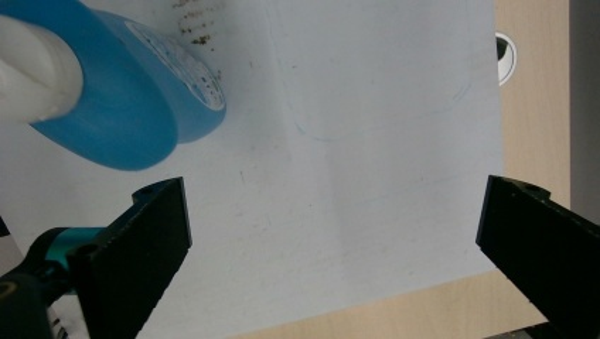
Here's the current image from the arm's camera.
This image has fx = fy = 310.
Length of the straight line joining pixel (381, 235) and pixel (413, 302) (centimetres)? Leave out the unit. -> 10.9
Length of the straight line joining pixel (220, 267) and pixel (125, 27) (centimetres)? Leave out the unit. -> 25.3
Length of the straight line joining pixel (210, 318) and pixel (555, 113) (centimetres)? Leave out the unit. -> 44.0
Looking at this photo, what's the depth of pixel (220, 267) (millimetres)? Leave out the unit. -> 329
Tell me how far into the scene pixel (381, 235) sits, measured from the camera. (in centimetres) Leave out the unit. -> 33.1
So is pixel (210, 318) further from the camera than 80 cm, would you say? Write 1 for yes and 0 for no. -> 0
